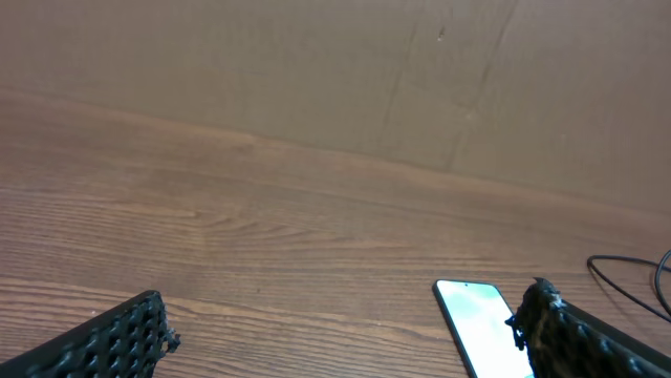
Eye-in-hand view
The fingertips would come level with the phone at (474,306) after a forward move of 19 centimetres.
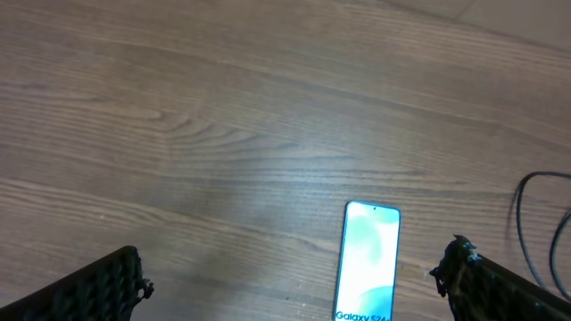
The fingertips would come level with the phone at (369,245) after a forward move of 22 centimetres.
